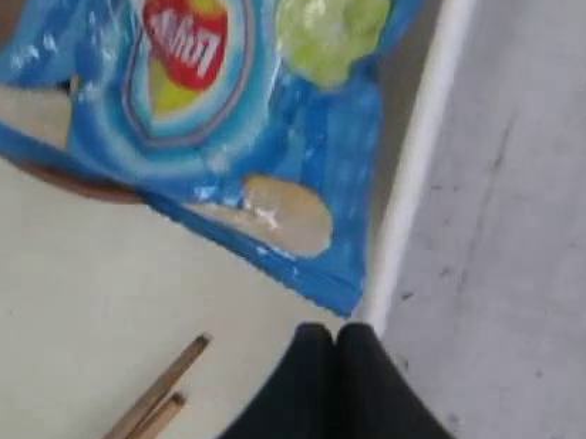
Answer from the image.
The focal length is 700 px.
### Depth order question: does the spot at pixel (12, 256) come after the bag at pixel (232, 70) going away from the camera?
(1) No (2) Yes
(2)

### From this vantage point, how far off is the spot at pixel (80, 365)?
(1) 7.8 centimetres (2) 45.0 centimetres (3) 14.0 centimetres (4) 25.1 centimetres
(4)

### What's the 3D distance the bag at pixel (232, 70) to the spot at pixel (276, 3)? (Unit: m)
0.018 metres

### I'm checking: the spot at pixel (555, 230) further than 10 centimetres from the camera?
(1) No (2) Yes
(2)

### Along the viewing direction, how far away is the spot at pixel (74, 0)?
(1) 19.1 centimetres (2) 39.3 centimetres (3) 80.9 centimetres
(1)

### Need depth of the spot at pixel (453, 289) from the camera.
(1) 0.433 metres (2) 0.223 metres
(2)

